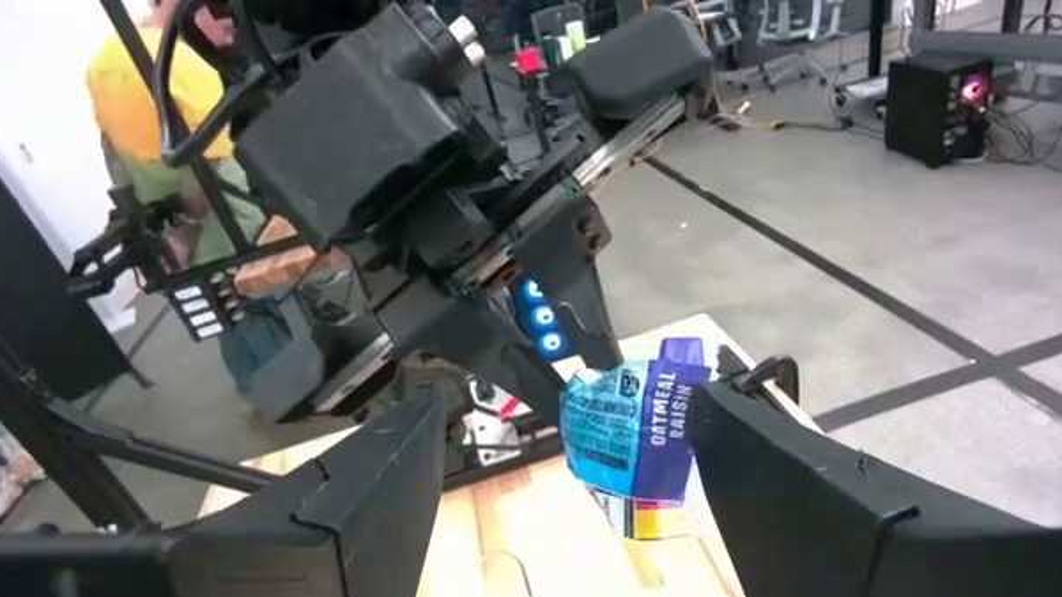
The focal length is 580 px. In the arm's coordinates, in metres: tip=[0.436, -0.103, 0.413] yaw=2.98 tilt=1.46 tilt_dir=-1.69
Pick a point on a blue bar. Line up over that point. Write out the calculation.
Blue bar: pixel (636, 426)
Where the gripper would land: (609, 504)
Gap right in the image ≈ 0.009 m
Gap up in the image ≈ 0.007 m
Image right, in the arm's axes = (cos(yaw), sin(yaw)) = (cos(2.98), sin(2.98)) = (-0.987, 0.161)
Image up, in the arm's axes = (-sin(yaw), cos(yaw)) = (-0.161, -0.987)
Move = gap right × image right + gap up × image up = 0.009 × (-0.987, 0.161) + 0.007 × (-0.161, -0.987) = (-0.010, -0.005) m
Target = tip + move = (0.436, -0.103) + (-0.010, -0.005) = (0.426, -0.108) m
Length of the move = √((-0.010)² + (-0.005)²) = 0.011 m
Lined up already (within 0.02 m)? 0.011 < 0.02, so yes
